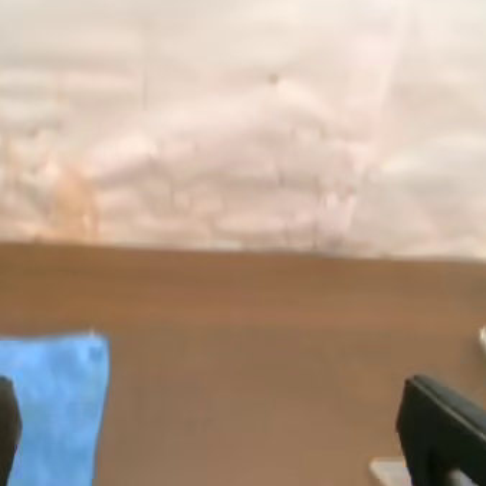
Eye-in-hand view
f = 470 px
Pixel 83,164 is 11.6 cm above the tabletop.
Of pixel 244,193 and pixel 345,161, pixel 244,193 is lower.
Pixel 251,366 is 0.0 cm above the tabletop.
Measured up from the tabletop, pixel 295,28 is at 29.9 cm.
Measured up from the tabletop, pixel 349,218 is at 5.9 cm.
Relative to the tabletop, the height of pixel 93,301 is 0.0 cm.
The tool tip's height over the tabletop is 32.4 cm.
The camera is 40.9 cm above the tabletop.
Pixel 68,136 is 15.3 cm above the tabletop.
